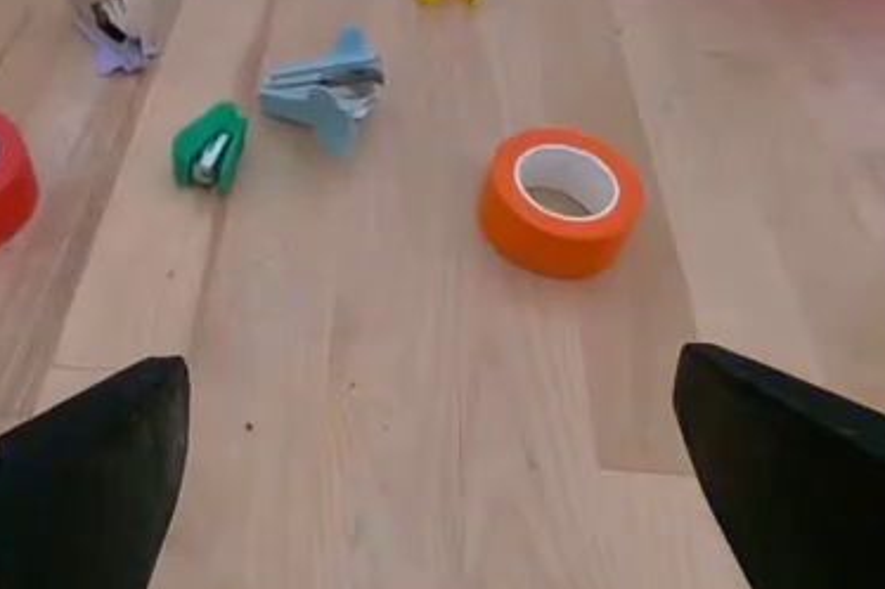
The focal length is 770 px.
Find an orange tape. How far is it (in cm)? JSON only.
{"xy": [561, 244], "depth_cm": 28.9}
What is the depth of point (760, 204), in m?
0.344
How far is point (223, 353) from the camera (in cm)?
26.7
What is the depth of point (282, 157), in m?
0.332
